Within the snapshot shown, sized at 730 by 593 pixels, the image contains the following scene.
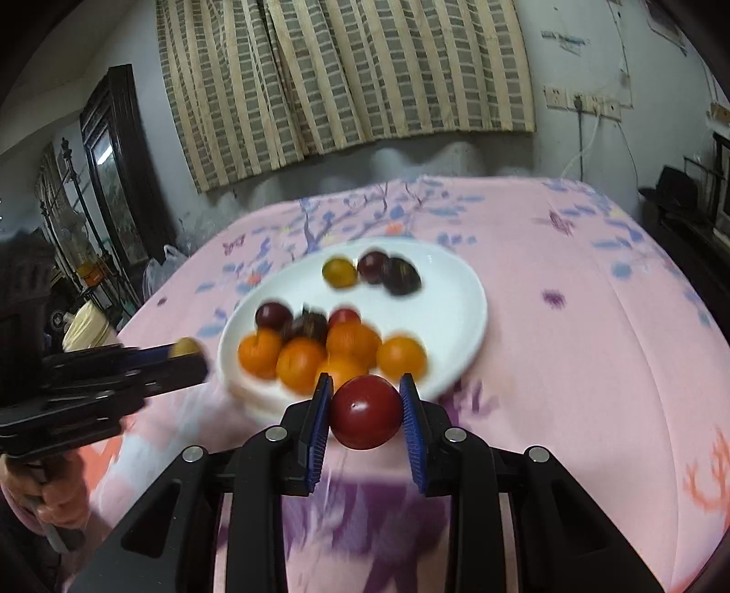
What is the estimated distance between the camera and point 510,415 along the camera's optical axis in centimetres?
16.6

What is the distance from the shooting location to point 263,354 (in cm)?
22.2

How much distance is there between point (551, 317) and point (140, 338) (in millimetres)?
572

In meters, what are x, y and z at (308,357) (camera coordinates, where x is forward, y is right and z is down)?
(0.203, -0.043, 0.034)

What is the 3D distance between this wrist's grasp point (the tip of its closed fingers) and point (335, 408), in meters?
0.026

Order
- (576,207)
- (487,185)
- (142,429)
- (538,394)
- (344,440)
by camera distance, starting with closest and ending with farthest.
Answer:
(344,440)
(538,394)
(142,429)
(576,207)
(487,185)

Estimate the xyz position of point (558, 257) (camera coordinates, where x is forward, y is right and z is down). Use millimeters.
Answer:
(284, 235, -66)

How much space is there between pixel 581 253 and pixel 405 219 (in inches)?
10.73

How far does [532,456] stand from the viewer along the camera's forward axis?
63mm

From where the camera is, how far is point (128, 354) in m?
0.130

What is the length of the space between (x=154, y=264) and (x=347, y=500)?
1.345 meters

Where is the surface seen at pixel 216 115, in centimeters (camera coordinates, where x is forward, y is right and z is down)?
(83.5, -62.6, -81.4)

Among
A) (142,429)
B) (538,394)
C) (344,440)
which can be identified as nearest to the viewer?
(344,440)

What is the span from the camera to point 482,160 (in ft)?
2.775

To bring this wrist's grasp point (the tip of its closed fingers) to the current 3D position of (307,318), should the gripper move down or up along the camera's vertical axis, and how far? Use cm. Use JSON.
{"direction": "up", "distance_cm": 3.1}

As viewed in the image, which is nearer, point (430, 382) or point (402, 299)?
point (430, 382)

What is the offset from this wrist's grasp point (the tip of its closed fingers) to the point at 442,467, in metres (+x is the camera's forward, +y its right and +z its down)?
(-0.060, 0.020, 0.008)

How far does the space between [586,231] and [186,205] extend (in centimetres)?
170.0

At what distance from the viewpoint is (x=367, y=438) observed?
0.102 m

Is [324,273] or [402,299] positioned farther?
[324,273]

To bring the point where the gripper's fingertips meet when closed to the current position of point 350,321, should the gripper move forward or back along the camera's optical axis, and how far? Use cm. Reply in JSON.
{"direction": "forward", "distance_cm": 9.7}

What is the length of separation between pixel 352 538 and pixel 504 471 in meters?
0.121

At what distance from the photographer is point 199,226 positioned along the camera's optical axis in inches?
41.61

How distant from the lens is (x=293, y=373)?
200mm

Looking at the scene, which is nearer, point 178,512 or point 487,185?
point 178,512

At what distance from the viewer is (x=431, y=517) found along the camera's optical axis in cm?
12.9

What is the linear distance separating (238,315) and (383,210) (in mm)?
315
